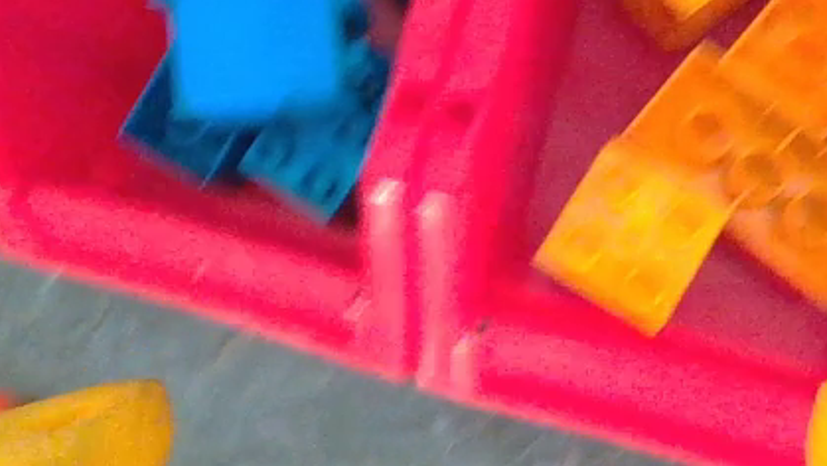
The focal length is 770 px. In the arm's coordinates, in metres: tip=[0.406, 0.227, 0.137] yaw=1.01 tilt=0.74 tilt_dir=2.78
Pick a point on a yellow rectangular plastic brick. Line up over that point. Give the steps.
Yellow rectangular plastic brick: pixel (818, 212)
Spot straight below the gripper: (555, 382)
Offset right in the image ~ 0.061 m
Offset up in the image ~ 0.037 m
Image right, in the arm's axes = (cos(yaw), sin(yaw)) = (cos(1.01), sin(1.01)) = (0.532, 0.847)
Image up, in the arm's axes = (-sin(yaw), cos(yaw)) = (-0.847, 0.532)
Move = offset right * image right + offset up * image up = 0.061 * (0.532, 0.847) + 0.037 * (-0.847, 0.532) = (0.001, 0.071) m
New position = tip + move = (0.406, 0.227) + (0.001, 0.071) = (0.407, 0.298) m
Length of the move = sqrt(0.001**2 + 0.071**2) = 0.071 m
Lined up to begin with (within 0.02 m)? 0.071 >= 0.02, so no
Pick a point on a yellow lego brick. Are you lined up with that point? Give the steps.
Yellow lego brick: pixel (632, 233)
Spot straight below the gripper: (555, 382)
Offset right in the image ~ 0.017 m
Offset up in the image ~ 0.031 m
Image right, in the arm's axes = (cos(yaw), sin(yaw)) = (cos(1.01), sin(1.01)) = (0.532, 0.847)
Image up, in the arm's axes = (-sin(yaw), cos(yaw)) = (-0.847, 0.532)
Move = offset right * image right + offset up * image up = 0.017 * (0.532, 0.847) + 0.031 * (-0.847, 0.532) = (-0.017, 0.031) m
New position = tip + move = (0.406, 0.227) + (-0.017, 0.031) = (0.389, 0.258) m
Length of the move = sqrt((-0.017)**2 + 0.031**2) = 0.035 m
Lined up (within 0.02 m)? 0.035 >= 0.02, so no
